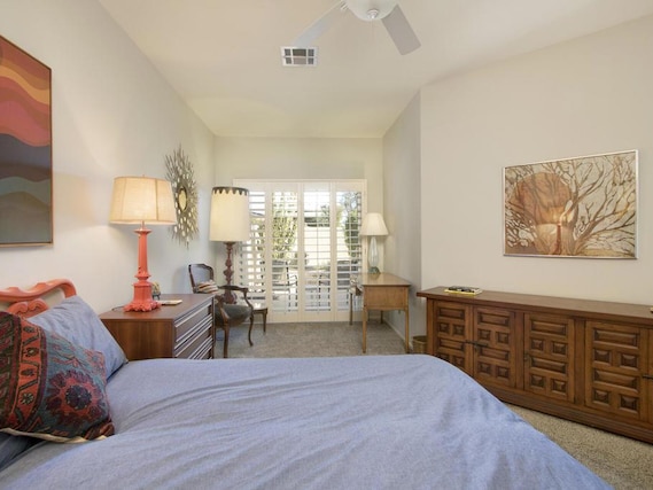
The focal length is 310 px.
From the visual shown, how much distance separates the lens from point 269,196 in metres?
4.61

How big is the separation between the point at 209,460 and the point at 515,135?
10.2ft

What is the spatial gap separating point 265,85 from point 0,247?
2.54m

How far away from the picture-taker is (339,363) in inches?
59.7

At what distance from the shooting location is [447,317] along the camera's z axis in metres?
2.63

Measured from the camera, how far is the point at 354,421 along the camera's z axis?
1022mm

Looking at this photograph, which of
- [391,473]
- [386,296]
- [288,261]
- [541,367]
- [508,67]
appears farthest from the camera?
[288,261]

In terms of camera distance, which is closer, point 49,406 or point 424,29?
point 49,406

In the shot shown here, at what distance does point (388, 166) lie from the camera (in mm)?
4505

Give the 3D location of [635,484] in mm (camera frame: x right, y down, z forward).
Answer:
(1566, 1218, 1588)

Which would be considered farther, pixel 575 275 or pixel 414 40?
pixel 575 275

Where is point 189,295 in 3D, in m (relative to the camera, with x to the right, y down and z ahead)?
(-1.14, 0.42, 2.54)

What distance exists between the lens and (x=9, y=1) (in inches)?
53.9

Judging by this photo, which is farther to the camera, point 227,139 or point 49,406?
point 227,139

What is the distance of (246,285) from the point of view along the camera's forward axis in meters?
4.57

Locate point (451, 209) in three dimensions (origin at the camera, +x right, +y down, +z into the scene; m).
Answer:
(1.22, -0.35, 3.04)

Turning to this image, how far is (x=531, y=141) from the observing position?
2635 mm

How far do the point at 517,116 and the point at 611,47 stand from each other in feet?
2.24

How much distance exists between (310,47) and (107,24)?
142cm

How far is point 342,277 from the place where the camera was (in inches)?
184

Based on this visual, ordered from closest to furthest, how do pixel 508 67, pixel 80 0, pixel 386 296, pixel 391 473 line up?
pixel 391 473
pixel 80 0
pixel 508 67
pixel 386 296

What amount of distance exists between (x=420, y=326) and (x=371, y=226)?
4.76 ft

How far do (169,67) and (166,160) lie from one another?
2.68 ft
